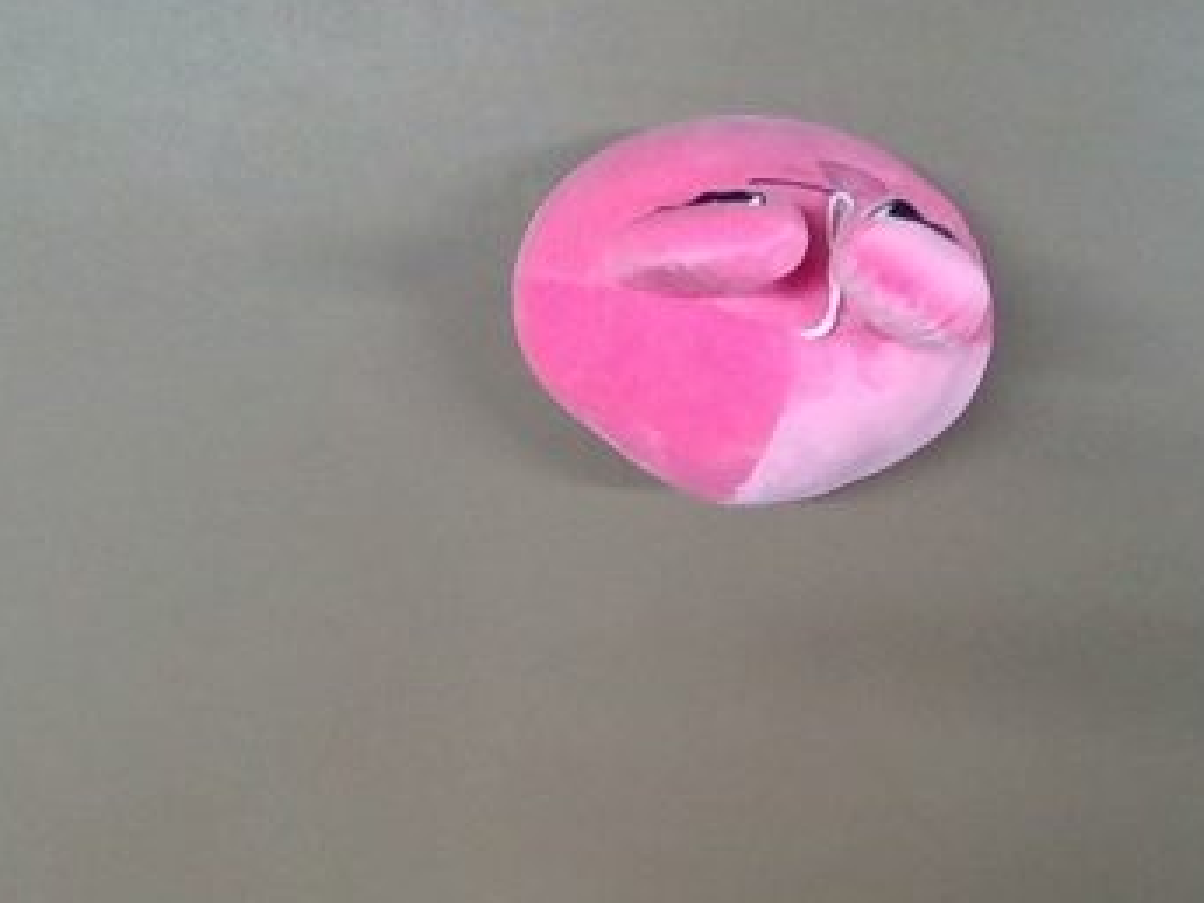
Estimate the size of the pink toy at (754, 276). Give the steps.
Physical size ≈ 14.0 cm
Edges: (754, 120), (754, 502)
Size in pixels = 502 - 120 = 382 px
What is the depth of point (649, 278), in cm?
42.9
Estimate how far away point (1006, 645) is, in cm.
61.8
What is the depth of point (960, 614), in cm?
61.6
